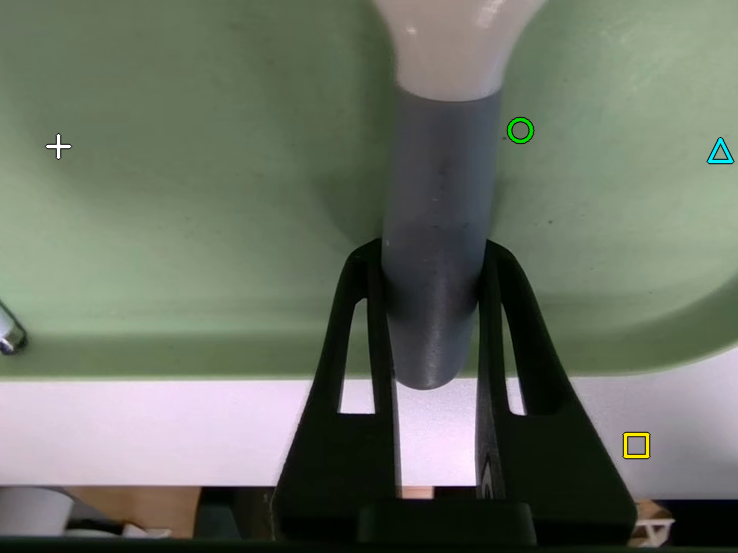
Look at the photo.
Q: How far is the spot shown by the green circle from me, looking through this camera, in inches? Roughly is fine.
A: 4
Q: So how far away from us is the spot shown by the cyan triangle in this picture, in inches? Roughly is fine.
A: 4
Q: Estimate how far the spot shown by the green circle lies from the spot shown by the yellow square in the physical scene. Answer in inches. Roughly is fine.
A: 7
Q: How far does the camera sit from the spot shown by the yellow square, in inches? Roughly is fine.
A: 8
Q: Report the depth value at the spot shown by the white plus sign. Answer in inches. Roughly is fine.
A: 4
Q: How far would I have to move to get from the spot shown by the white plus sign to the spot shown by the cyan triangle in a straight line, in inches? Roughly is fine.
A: 6
